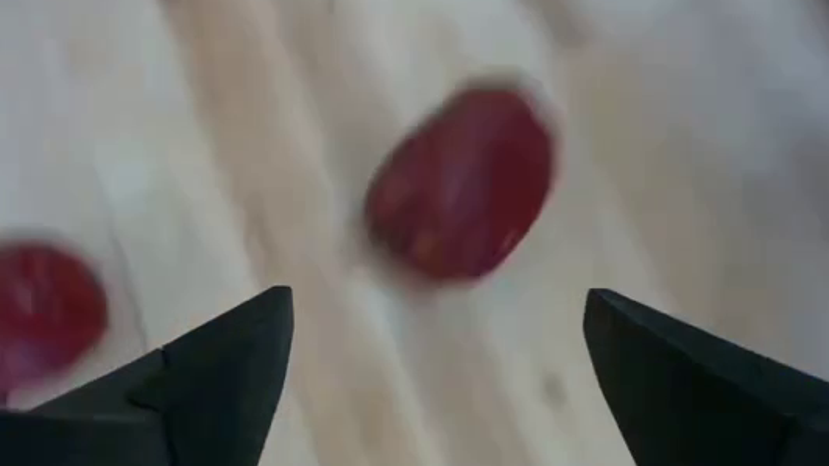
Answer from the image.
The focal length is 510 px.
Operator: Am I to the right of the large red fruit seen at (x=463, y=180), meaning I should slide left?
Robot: no
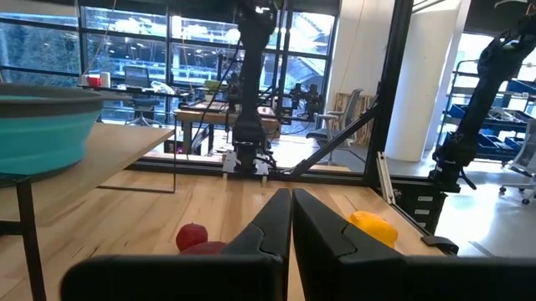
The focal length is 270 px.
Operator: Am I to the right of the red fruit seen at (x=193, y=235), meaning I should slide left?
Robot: yes
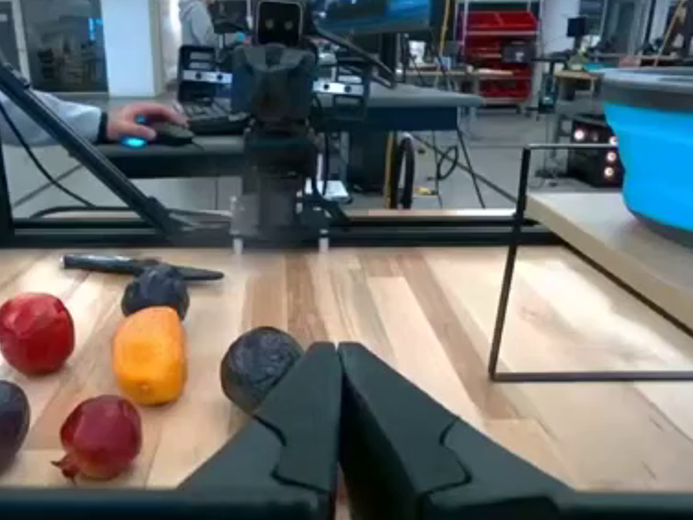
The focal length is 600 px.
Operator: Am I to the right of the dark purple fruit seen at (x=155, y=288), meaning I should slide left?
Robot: yes
